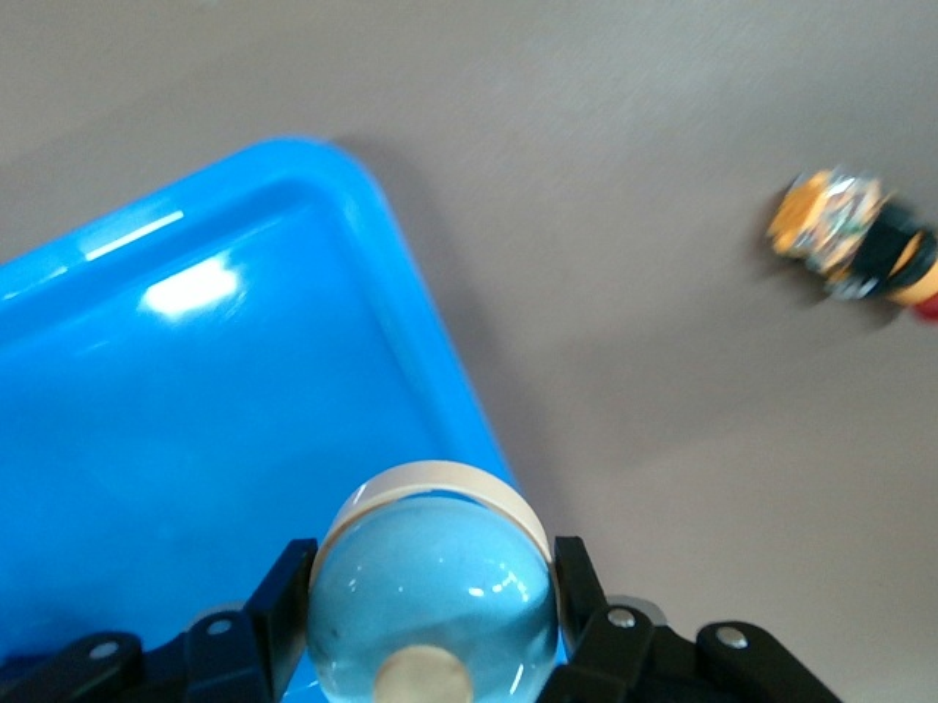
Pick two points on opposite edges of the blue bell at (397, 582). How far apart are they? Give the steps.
Physical span: about 5.6 cm
Edges: (309, 582), (556, 582)
Apparent span = 556 - 309 = 247 px
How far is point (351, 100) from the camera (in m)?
0.229
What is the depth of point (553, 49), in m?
0.226
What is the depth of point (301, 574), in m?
0.139
